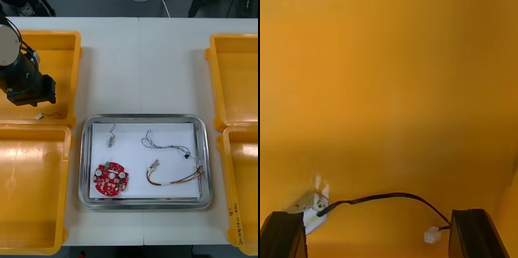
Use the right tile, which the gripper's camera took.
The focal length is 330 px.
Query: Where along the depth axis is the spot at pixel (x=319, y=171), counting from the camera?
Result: Approx. 144 millimetres.
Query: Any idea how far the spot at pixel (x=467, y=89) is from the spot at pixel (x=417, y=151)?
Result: Approx. 35 millimetres.
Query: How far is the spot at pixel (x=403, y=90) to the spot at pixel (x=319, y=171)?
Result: Approx. 51 millimetres.
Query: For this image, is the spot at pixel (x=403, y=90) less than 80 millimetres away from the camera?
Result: No.
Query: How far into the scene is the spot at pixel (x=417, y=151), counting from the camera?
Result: Approx. 146 millimetres.
